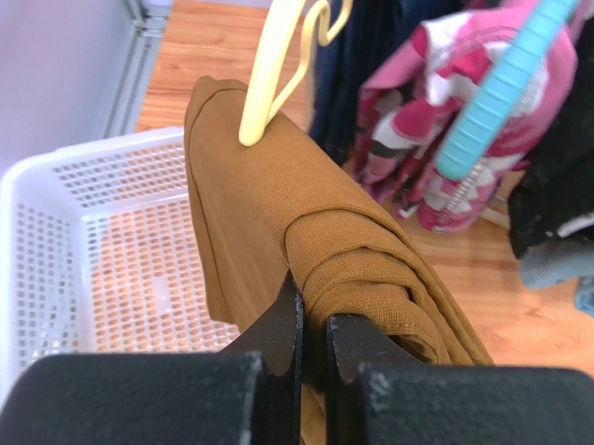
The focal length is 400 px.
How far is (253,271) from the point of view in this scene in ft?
0.522

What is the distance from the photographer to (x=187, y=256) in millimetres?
559

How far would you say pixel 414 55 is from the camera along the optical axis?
0.259 meters

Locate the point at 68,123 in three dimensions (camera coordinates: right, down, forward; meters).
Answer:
(-0.322, -0.140, 0.583)

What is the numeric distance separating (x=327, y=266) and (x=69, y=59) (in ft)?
2.007

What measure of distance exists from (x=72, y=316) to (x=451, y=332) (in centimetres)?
53.4

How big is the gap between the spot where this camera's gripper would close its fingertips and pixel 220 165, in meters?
0.063

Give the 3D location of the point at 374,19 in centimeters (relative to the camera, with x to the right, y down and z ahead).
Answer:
(6.0, -15.7, 30.7)

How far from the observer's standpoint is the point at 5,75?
1.539 ft

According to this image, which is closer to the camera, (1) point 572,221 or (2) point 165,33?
(1) point 572,221

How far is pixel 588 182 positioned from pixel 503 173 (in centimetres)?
6.9

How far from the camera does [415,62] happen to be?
0.262m

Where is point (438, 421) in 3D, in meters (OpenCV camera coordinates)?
(0.011, 0.015, 0.030)

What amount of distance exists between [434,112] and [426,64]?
0.031 meters

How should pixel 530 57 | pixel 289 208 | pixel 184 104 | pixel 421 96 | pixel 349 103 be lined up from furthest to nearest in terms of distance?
pixel 184 104 → pixel 349 103 → pixel 421 96 → pixel 530 57 → pixel 289 208

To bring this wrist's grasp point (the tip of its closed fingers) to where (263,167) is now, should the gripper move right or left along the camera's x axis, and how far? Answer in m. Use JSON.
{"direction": "left", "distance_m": 0.020}

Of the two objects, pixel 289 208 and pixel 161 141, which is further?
pixel 161 141

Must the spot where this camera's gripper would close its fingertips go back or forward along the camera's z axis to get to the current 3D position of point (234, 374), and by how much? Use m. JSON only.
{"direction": "back", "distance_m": 0.115}

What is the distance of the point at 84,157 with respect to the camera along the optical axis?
51.0 centimetres

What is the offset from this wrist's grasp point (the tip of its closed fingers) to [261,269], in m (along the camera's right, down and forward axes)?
(-0.021, -0.003, 0.002)

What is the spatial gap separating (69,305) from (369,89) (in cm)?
46.1

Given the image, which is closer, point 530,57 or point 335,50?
point 530,57

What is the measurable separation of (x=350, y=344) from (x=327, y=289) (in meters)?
0.027

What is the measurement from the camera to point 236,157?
6.47 inches

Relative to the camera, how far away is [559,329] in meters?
0.523

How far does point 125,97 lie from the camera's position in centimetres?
66.6

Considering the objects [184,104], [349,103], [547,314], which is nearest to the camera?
[349,103]
